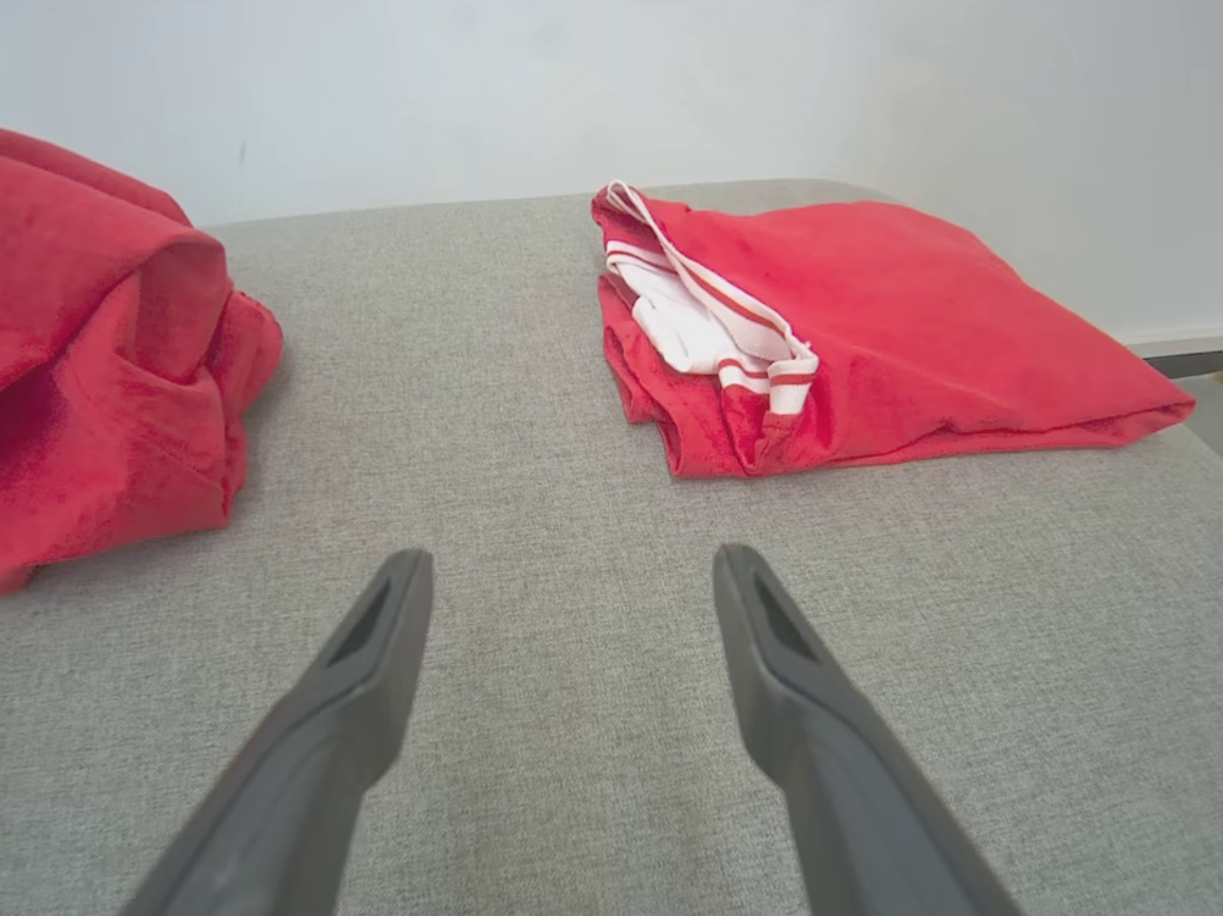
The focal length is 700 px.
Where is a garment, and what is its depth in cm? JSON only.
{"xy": [867, 342], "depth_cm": 26.5}
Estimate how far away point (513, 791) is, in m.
0.18
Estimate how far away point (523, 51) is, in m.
0.53
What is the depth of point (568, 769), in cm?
18.8
